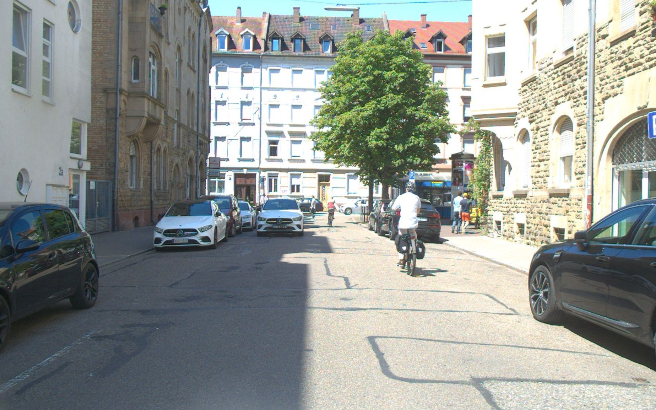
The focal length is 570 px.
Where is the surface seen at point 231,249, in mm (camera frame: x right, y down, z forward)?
(-2787, 1221, 16597)

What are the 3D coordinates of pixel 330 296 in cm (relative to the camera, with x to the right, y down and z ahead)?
(3, 133, 874)

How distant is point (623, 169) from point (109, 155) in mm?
18218

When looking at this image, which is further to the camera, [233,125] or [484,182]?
[233,125]

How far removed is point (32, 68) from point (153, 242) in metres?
6.33

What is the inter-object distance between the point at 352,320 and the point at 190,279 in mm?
4745

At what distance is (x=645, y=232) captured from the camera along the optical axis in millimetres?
5701

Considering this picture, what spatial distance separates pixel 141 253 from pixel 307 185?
146 feet

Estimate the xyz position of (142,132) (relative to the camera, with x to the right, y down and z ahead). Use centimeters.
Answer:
(-828, -308, 2579)

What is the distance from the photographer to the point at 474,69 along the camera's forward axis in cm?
2156

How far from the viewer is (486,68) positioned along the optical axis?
2140cm

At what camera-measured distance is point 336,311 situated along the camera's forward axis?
772cm

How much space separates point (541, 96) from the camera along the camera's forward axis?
60.6ft

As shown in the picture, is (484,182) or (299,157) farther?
(299,157)

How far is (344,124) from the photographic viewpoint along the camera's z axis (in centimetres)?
3184

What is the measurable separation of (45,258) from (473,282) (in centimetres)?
725

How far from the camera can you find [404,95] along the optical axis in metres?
36.5

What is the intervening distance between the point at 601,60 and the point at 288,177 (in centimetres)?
4707

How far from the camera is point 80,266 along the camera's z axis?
305 inches

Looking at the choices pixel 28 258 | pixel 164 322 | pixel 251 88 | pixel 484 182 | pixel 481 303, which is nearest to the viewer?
pixel 28 258

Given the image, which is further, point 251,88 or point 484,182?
point 251,88

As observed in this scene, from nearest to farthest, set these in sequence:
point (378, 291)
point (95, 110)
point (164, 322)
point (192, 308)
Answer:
point (164, 322) < point (192, 308) < point (378, 291) < point (95, 110)

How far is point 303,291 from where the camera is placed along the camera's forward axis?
9.24 meters
